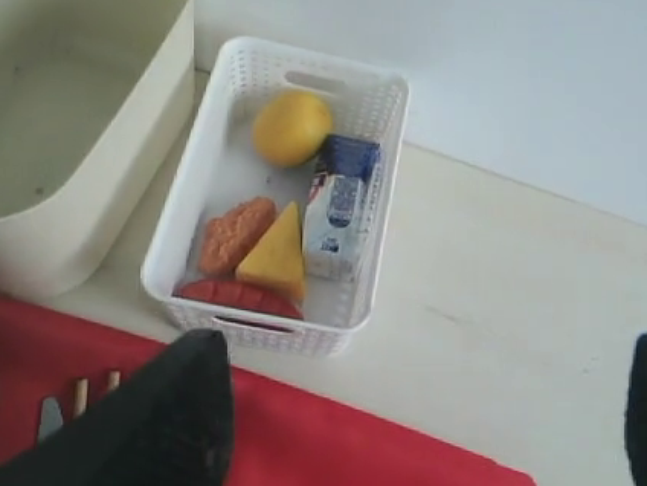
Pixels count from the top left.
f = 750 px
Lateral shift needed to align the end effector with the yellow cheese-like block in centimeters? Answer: Left by 10.9 cm.
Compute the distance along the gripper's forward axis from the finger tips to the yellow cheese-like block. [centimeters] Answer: 38.8 cm.
